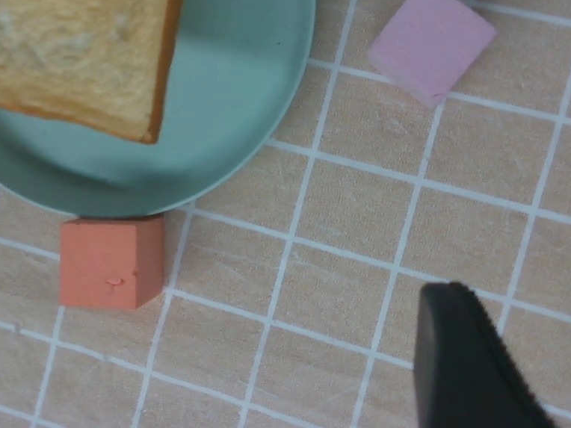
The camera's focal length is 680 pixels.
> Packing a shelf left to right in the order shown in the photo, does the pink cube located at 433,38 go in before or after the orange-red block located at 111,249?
After.
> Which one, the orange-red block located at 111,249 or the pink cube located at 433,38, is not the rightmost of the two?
The orange-red block.
